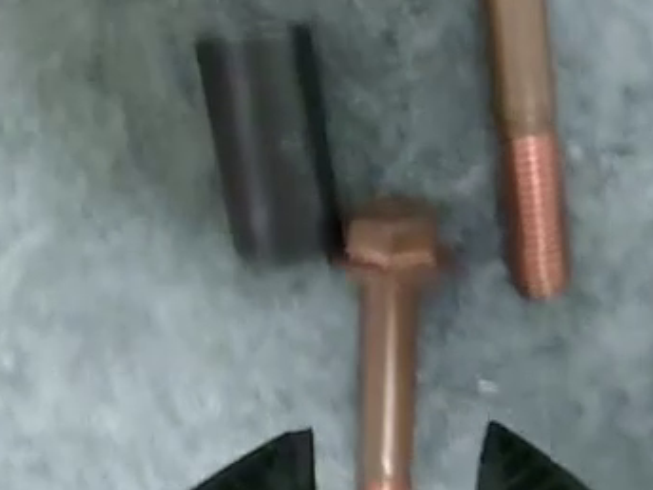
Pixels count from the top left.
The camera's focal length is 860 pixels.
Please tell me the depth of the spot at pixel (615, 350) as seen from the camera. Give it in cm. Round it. It's 15cm away.
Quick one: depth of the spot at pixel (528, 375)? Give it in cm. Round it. Looks like 15cm.
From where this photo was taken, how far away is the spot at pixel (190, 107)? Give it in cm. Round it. 15cm.
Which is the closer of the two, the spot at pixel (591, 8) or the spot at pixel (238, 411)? Looks like the spot at pixel (591, 8).
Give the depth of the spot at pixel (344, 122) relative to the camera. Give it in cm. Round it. It's 15cm away.
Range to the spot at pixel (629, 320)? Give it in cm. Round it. 14cm.
